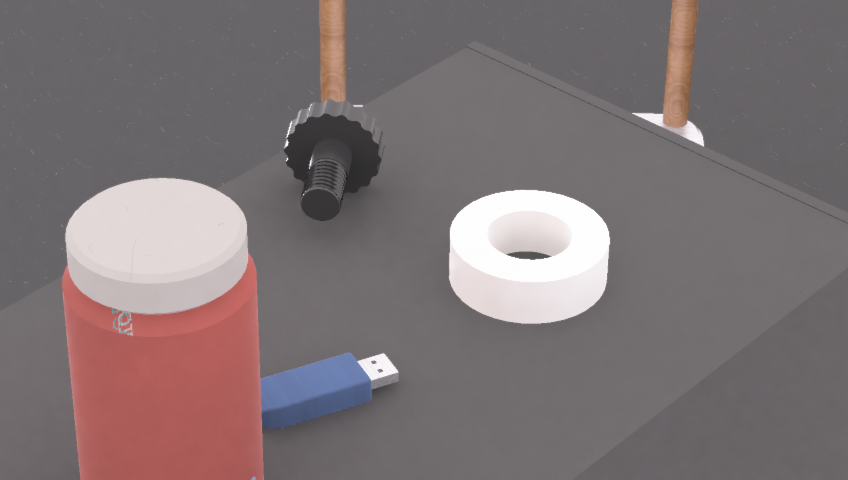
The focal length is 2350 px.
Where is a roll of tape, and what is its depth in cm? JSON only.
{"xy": [523, 279], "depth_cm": 85.3}
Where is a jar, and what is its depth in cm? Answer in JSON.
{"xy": [163, 335], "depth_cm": 70.3}
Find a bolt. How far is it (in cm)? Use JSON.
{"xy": [332, 154], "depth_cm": 90.5}
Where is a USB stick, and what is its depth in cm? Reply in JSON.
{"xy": [322, 388], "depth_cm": 81.4}
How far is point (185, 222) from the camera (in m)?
0.716
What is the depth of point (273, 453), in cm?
80.1
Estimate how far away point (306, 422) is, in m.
0.815
